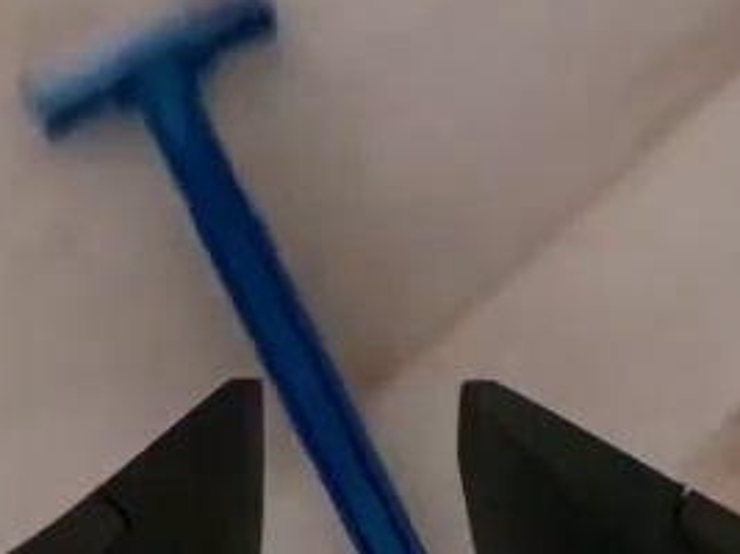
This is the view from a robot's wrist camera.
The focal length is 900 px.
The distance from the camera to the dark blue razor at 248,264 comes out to 13 cm.
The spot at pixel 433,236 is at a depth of 15 cm.
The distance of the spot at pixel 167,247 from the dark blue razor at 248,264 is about 2 cm.
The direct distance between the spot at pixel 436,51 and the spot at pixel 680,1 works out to 4 cm.
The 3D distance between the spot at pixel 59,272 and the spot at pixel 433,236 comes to 6 cm.
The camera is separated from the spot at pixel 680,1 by 15 cm.
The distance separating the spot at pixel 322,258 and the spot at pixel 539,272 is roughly 4 cm.
